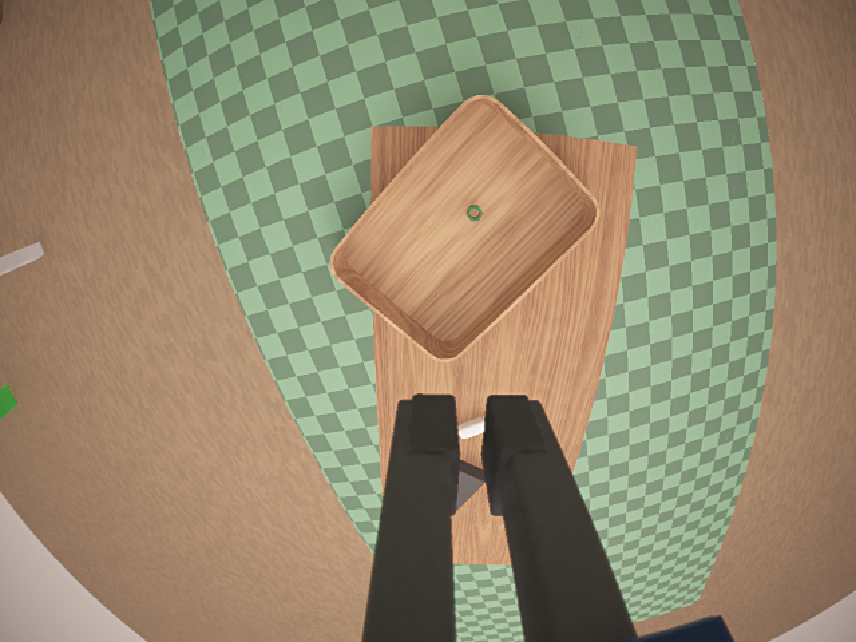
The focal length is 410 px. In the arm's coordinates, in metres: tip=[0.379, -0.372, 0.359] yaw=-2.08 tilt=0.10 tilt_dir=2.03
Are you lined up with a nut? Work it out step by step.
Nut: pixel (474, 218)
Where the gripper would land: (461, 228)
Gap right in the picture ≈ 0.010 m
Gap up in the picture ≈ 0.010 m
Picture right, in the arm's axes = (cos(yaw), sin(yaw)) = (cos(-2.08), sin(-2.08)) = (-0.487, -0.873)
Picture up, in the arm's axes = (-sin(yaw), cos(yaw)) = (0.873, -0.487)
Move = gap right × picture right + gap up × picture up = 0.010 × (-0.487, -0.873) + 0.010 × (0.873, -0.487) = (0.004, -0.014) m
New position = tip + move = (0.379, -0.372) + (0.004, -0.014) = (0.383, -0.386) m
Length of the move = √(0.004² + (-0.014)²) = 0.015 m
Lined up (within 0.02 m)? 0.015 < 0.02, so yes
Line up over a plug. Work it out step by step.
Plug: pixel (471, 427)
Where the gripper would land: (461, 228)
Gap right in the picture ≈ 0.020 m
Gap up in the picture ≈ -0.205 m
Picture right, in the arm's axes = (cos(yaw), sin(yaw)) = (cos(-2.08), sin(-2.08)) = (-0.487, -0.873)
Picture up, in the arm's axes = (-sin(yaw), cos(yaw)) = (0.873, -0.487)
Move = gap right × picture right + gap up × picture up = 0.020 × (-0.487, -0.873) + (-0.205) × (0.873, -0.487) = (-0.189, 0.082) m
New position = tip + move = (0.379, -0.372) + (-0.189, 0.082) = (0.190, -0.290) m
Length of the move = √((-0.189)² + 0.082²) = 0.206 m
Already lined up (within 0.02 m)? 0.206 ≥ 0.02, so no
